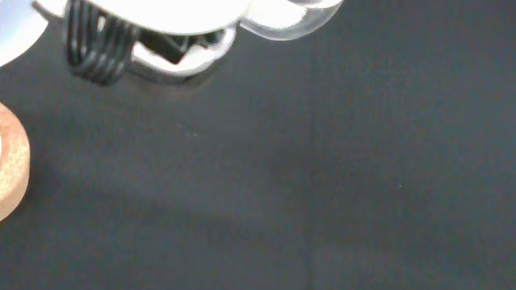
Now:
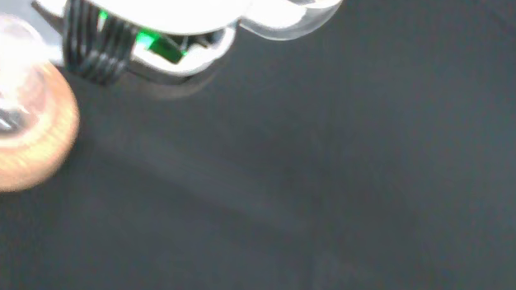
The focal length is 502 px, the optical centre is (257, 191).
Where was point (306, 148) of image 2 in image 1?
[288, 142]
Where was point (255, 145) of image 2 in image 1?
[231, 148]
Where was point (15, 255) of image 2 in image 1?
out of view
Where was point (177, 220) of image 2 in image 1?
[156, 237]
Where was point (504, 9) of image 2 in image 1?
out of view
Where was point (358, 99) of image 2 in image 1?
[338, 83]
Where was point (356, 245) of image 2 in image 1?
[359, 234]
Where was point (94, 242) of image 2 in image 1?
[68, 274]
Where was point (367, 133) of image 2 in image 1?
[353, 116]
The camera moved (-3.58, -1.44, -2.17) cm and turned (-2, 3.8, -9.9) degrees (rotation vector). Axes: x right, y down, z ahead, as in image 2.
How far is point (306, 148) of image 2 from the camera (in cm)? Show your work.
In image 1: (288, 142)
Lens distortion: small
Corrected for the turn = (288, 142) rotated by (2, -3.8, 9.9) degrees = (264, 128)
Parallax in x = 264 - 306 = -42 px
Pixels from centre = 264 - 257 = 7 px
Depth = (focal length * move right - pixels from centre * move ahead) / parallax = (502 * (-3.58) - 7 * (-2.17)) / (-42) = (-1797.16 - (-15.19)) / (-42) = -1781.97 / (-42) = 42.4 cm
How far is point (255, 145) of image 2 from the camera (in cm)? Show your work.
In image 1: (231, 148)
Lens distortion: small
Corrected for the turn = (231, 148) rotated by (2, -3.8, 9.9) degrees = (207, 123)
Parallax in x = 207 - 255 = -48 px
Pixels from centre = 207 - 257 = -50 px
Depth = (focal length * move right - pixels from centre * move ahead) / parallax = (502 * (-3.58) - (-50) * (-2.17)) / (-48) = (-1797.16 - 108.5) / (-48) = -1905.66 / (-48) = 39.7 cm
